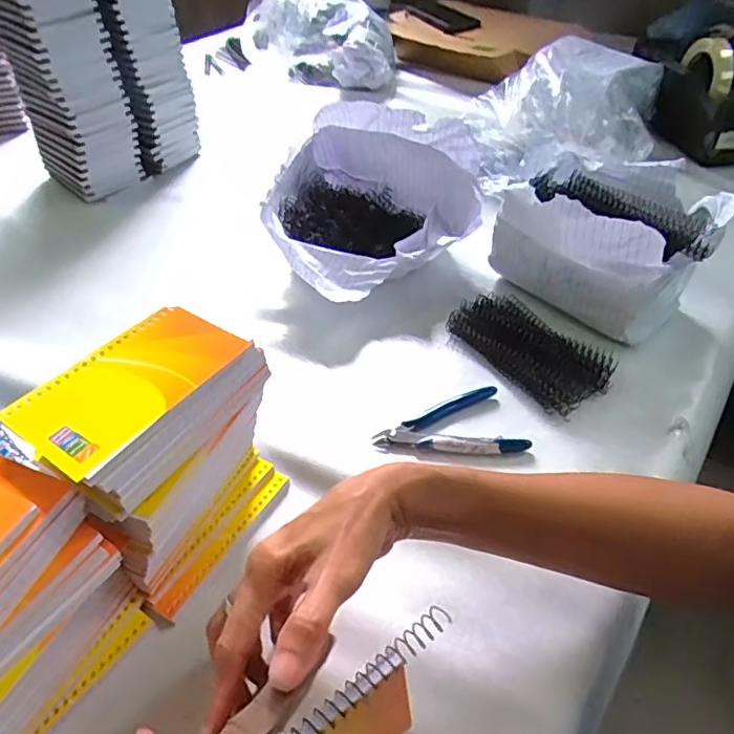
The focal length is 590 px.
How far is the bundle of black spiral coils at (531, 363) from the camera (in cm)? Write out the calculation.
Opposite edges: (454, 309), (598, 395)
Actual size parallel to the image plane: about 15.9 cm
Apparent size = sqrt((598 - 454)^2 + (395 - 309)^2) = 168 px
Distance from the camera = focal length * actual size / apparent size = 590 * 15.9 / 168 = 55.8 cm
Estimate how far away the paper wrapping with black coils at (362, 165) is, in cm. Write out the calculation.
Opposite edges: (260, 205), (482, 205)
Actual size parallel to the image plane: about 25.1 cm
Apparent size = 482 - 260 = 222 px
Distance from the camera = focal length * actual size / apparent size = 590 * 25.1 / 222 = 66.7 cm
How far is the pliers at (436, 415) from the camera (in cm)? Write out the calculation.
Opposite edges: (372, 441), (532, 441)
Actual size parallel to the image plane: about 13.3 cm
Apparent size = 532 - 372 = 160 px
Distance from the camera = focal length * actual size / apparent size = 590 * 13.3 / 160 = 49.0 cm
